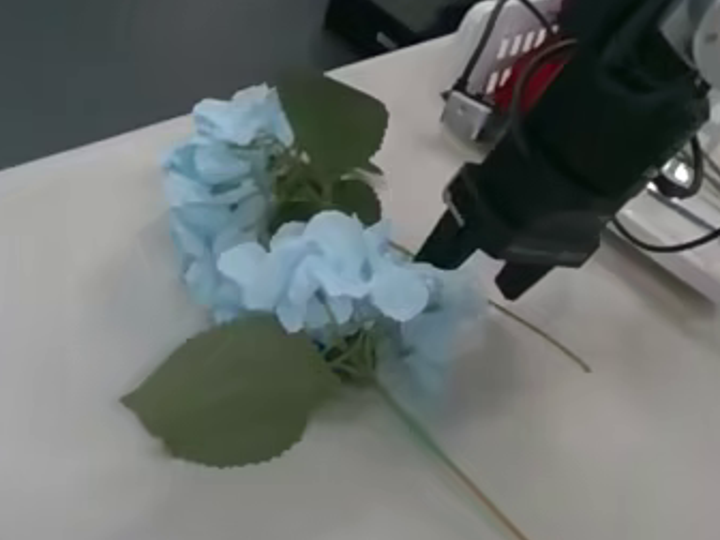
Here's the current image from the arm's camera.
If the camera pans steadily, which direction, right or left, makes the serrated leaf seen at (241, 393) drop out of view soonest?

Right.

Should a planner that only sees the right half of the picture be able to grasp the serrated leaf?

No.

